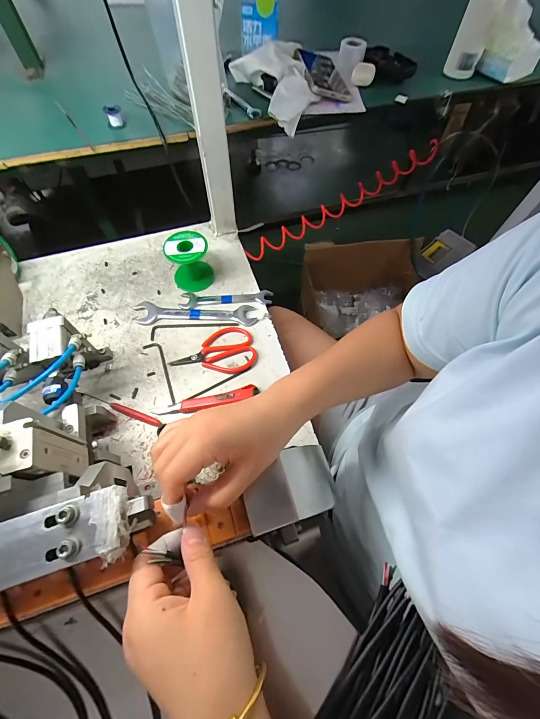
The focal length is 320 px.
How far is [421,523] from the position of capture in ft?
0.757

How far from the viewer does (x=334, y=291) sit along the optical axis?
126.0 cm

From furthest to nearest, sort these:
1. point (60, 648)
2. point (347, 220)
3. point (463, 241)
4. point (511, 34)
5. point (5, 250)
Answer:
1. point (347, 220)
2. point (463, 241)
3. point (511, 34)
4. point (5, 250)
5. point (60, 648)

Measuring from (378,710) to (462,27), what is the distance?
1039 millimetres

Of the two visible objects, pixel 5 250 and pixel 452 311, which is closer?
pixel 452 311

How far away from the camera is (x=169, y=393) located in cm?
47.1

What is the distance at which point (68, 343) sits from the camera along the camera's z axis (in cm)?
39.2

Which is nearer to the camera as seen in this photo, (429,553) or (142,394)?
(429,553)

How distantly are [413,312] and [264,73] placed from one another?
54.2 centimetres

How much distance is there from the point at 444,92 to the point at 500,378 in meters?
0.722

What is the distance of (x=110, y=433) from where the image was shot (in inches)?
17.55

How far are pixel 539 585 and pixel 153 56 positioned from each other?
0.801 meters

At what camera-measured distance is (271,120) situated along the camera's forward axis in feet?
1.796

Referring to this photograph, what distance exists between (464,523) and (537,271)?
0.159m

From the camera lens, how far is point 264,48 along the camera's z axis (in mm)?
550

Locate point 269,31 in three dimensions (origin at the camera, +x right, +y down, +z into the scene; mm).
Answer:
(0, -549, 534)

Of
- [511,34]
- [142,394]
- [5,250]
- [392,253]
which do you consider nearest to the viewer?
[142,394]

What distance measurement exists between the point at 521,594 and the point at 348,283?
114.4 cm

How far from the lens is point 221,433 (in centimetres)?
23.1

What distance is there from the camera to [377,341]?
0.350 metres

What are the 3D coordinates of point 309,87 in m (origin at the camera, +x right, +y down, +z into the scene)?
(0.068, -0.473, 0.555)

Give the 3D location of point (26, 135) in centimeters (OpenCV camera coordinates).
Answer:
(-42.8, -39.3, 56.2)

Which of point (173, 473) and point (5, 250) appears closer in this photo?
point (173, 473)
